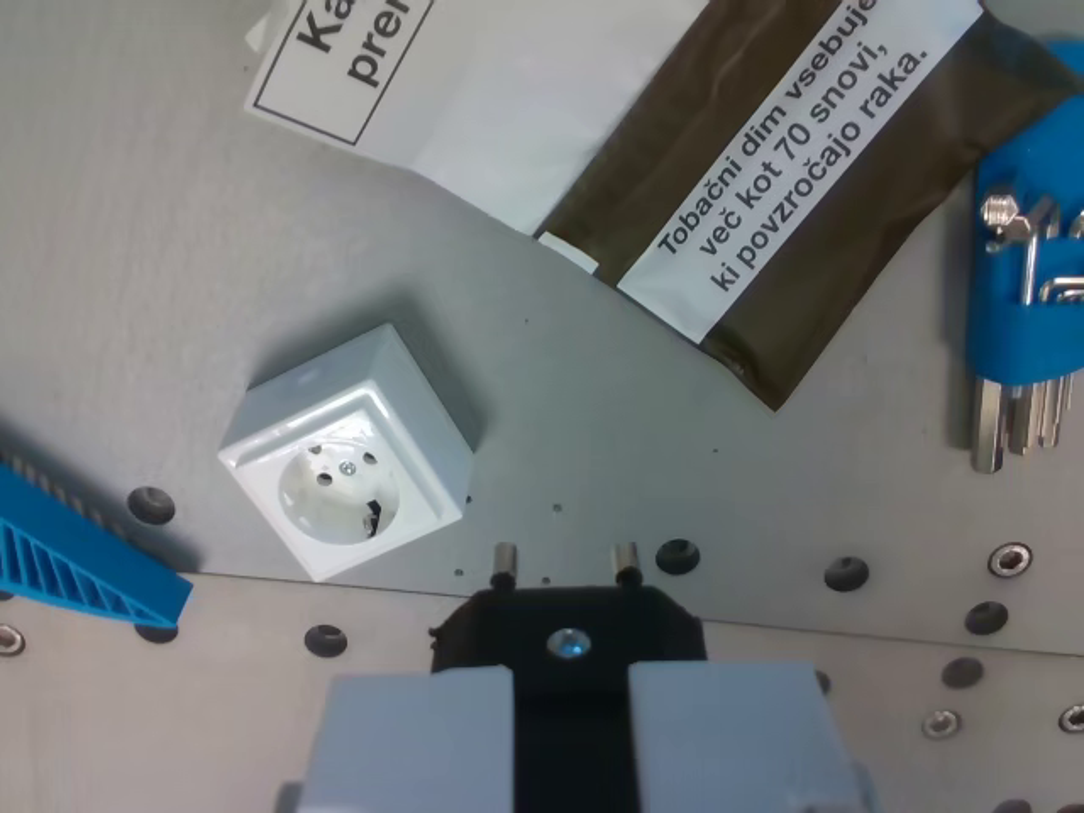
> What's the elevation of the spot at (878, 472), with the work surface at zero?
roughly 0.0 cm
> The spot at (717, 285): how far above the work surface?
roughly 1.8 cm
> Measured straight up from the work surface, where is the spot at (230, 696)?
roughly 0.0 cm
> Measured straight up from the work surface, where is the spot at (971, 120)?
roughly 2.3 cm
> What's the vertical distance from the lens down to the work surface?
roughly 35.1 cm
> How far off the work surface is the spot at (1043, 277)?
roughly 2.4 cm
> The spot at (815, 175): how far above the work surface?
roughly 2.0 cm
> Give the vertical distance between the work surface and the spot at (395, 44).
roughly 2.3 cm
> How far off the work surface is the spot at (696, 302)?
roughly 1.6 cm
